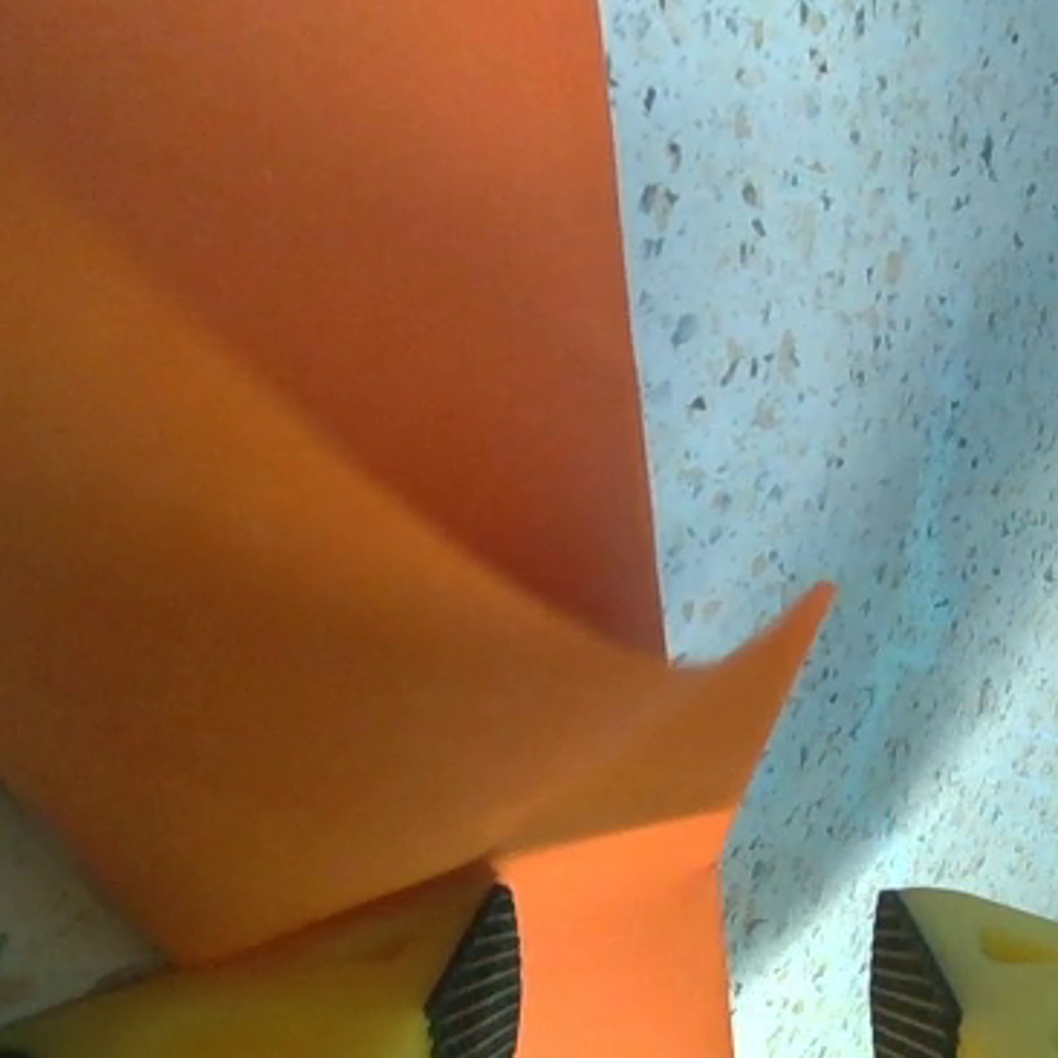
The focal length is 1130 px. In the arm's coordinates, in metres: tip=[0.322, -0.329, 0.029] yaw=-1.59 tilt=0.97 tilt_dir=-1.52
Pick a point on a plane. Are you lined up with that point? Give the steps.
Plane: pixel (273, 414)
Where the gripper would land if lowered straight down: (566, 876)
Offset right in the image ≈ -0.020 m
Offset up in the image ≈ 0.048 m
Image right, in the arm's axes = (cos(yaw), sin(yaw)) = (cos(-1.59), sin(-1.59)) = (-0.019, -1.000)
Image up, in the arm's axes = (-sin(yaw), cos(yaw)) = (1.000, -0.019)
Move = offset right × image right + offset up × image up = -0.020 × (-0.019, -1.000) + 0.048 × (1.000, -0.019) = (0.048, 0.019) m
Goal = tip + move = (0.322, -0.329) + (0.048, 0.019) = (0.370, -0.310) m
Length of the move = √(0.048² + 0.019²) = 0.052 m
Lined up (within 0.02 m)? 0.052 ≥ 0.02, so no
